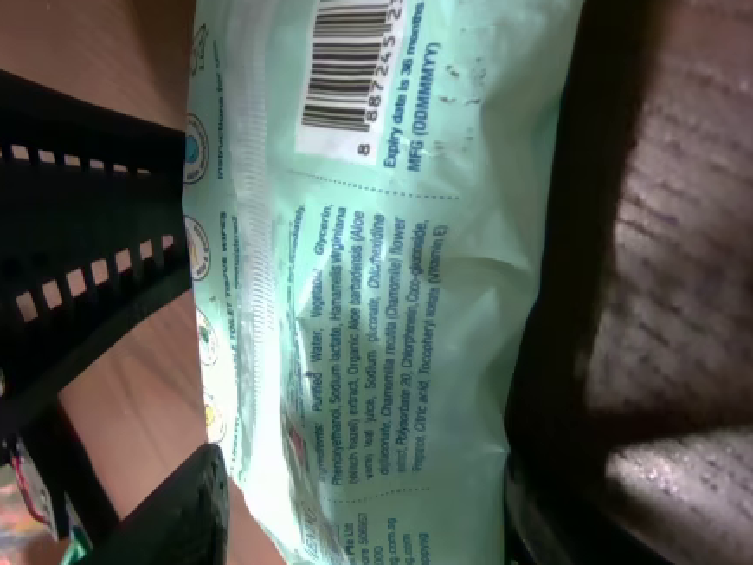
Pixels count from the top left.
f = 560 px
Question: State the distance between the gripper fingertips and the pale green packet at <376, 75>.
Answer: Approximately 6.6 centimetres.

